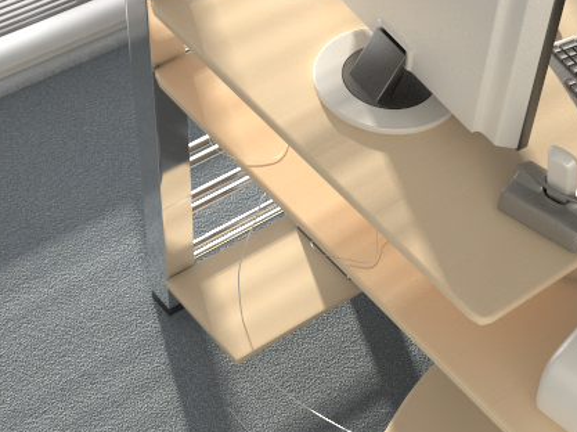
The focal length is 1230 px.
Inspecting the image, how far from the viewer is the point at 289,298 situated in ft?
8.72

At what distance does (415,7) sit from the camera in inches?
73.2

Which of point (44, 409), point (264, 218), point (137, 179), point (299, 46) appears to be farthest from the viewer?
point (137, 179)

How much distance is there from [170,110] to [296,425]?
731 millimetres

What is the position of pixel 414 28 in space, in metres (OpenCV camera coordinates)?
(0.19, -0.28, 1.89)

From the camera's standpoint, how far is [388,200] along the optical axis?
1.84 metres

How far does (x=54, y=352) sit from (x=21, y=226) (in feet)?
1.24

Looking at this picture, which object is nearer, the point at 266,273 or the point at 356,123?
the point at 356,123

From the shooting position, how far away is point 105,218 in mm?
2977

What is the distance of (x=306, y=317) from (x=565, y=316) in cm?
83

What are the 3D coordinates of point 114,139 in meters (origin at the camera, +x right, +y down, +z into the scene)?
(-0.43, -0.19, 3.15)

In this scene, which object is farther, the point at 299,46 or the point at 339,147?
the point at 299,46

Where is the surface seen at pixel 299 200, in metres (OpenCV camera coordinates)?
(0.02, -0.03, 2.04)

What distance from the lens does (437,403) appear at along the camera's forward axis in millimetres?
2318

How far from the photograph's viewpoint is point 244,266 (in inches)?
107

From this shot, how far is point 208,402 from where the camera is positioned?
264 cm

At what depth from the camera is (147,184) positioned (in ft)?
8.27

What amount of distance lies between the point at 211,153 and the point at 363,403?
2.06 ft

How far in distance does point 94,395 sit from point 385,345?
0.64 metres

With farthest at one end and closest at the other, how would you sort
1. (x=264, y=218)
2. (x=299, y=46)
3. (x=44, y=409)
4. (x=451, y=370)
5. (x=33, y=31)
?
(x=33, y=31)
(x=264, y=218)
(x=44, y=409)
(x=299, y=46)
(x=451, y=370)

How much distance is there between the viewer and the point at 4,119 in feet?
10.4

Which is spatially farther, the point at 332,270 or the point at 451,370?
the point at 332,270

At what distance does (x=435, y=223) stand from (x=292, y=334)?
39.8 inches
